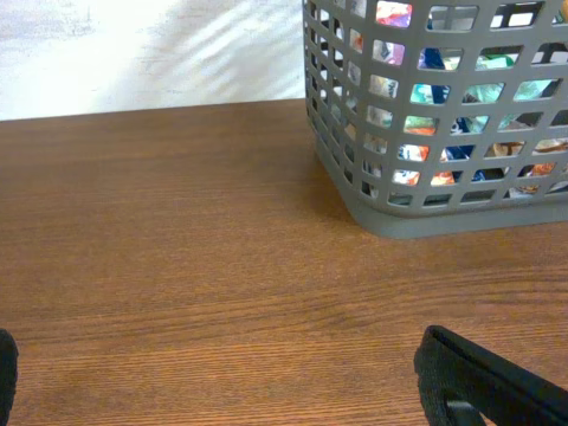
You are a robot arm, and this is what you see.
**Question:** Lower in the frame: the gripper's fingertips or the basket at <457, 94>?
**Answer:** the gripper's fingertips

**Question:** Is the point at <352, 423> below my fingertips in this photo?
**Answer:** yes

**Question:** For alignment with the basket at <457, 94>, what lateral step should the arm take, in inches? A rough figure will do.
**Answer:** 6 inches to the right

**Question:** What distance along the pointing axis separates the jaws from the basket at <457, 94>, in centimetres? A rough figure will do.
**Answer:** 18 centimetres

